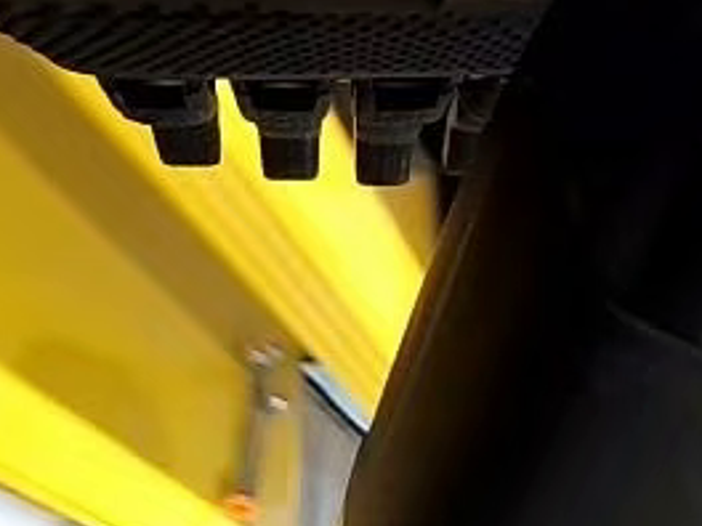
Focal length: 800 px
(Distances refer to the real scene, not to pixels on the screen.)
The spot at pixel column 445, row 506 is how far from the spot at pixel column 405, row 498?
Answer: 0.2 in
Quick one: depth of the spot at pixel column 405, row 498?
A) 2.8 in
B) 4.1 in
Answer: A
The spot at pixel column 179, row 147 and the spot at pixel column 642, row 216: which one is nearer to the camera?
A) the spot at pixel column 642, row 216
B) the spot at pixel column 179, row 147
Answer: A
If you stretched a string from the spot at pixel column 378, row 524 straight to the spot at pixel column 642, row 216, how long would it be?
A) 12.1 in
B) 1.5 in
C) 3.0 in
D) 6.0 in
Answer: B
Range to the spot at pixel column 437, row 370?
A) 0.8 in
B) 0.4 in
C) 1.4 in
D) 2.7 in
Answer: D
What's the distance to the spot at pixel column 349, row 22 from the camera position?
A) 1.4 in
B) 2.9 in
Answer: B
